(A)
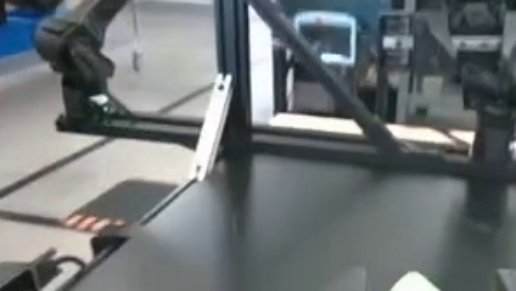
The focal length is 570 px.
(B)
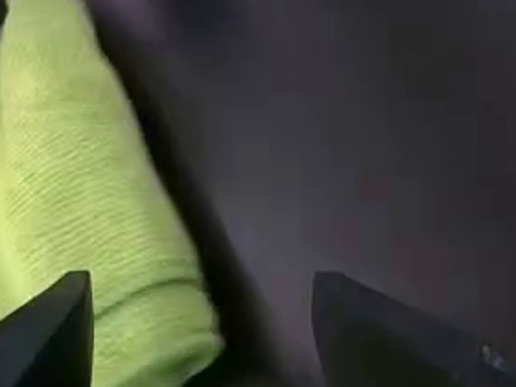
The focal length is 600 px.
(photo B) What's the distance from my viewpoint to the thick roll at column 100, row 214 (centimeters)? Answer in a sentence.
That's 15.1cm.

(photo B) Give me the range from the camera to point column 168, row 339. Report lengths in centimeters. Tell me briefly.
About 13.7cm from the camera.

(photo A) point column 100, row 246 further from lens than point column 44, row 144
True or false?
False.

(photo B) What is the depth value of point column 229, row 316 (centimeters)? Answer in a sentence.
Point column 229, row 316 sits about 15.3cm away.

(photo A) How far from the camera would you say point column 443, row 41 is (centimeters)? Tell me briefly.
Roughly 51.5cm from the viewpoint.

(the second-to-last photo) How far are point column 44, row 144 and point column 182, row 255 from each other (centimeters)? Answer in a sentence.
I get 296.1cm.

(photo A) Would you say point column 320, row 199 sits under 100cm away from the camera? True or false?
True.

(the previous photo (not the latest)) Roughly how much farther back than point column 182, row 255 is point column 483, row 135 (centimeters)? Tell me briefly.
14.8cm farther.

